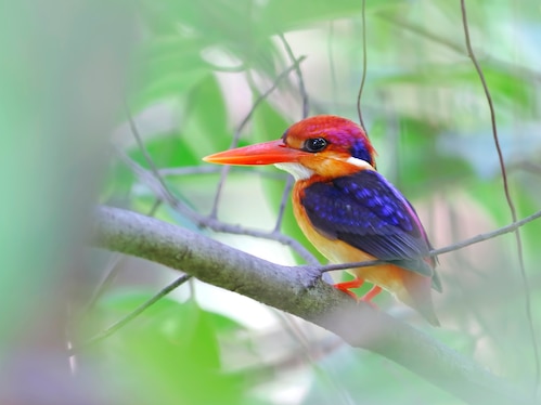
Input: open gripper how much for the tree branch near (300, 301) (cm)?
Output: 1.5 centimeters
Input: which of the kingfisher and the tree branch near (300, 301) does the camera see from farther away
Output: the kingfisher
